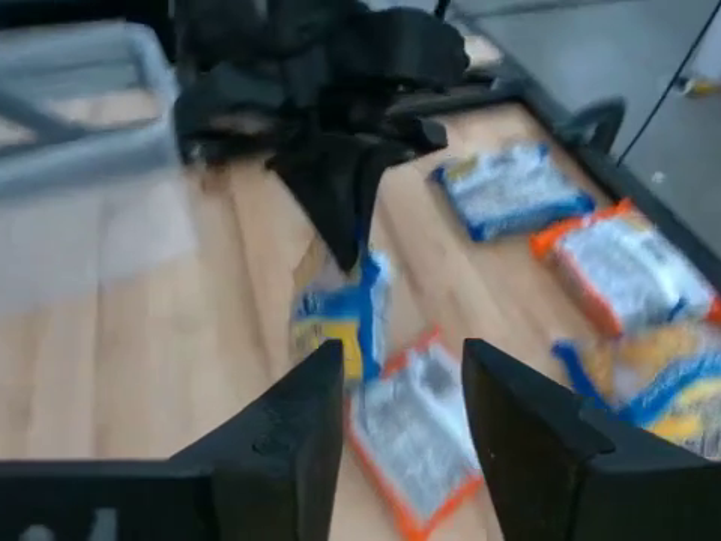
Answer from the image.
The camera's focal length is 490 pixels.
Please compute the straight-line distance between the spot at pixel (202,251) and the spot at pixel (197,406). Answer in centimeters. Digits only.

16.2

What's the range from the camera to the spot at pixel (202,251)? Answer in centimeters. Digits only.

47.6

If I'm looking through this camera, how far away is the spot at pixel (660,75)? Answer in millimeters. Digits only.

2406

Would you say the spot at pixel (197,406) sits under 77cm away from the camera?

yes

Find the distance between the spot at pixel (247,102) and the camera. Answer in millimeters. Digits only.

215

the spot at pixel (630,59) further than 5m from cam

no

